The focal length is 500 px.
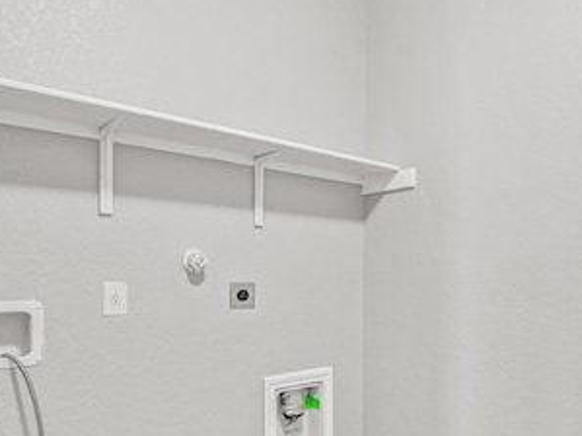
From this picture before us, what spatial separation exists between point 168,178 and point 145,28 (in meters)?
0.56

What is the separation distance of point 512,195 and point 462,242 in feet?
1.01

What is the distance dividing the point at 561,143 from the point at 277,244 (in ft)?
4.19

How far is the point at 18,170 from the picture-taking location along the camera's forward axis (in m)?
1.90

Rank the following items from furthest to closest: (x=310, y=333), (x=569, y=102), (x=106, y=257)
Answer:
(x=310, y=333) > (x=106, y=257) > (x=569, y=102)

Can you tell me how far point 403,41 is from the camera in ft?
8.00

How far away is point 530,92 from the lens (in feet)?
5.87

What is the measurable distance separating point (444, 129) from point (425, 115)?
0.15 m

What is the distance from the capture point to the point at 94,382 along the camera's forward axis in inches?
76.0

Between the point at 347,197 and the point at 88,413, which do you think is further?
the point at 347,197

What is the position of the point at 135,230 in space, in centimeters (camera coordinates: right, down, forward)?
(-53, 6, 206)

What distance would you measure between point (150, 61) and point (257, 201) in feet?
2.11

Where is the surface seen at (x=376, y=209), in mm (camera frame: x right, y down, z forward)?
(443, -41, 2509)

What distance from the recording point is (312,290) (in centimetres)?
240

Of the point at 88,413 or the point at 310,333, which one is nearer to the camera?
the point at 88,413

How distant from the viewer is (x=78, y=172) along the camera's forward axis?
1.99 metres

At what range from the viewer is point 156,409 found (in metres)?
2.02

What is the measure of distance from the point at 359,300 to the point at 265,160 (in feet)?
2.76

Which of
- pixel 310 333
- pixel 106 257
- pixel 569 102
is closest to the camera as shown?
pixel 569 102

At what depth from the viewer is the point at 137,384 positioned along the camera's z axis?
6.55 ft

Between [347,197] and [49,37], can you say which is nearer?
[49,37]

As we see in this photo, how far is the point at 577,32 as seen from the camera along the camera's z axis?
165 cm

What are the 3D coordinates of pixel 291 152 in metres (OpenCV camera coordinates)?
(0.03, -0.27, 2.21)
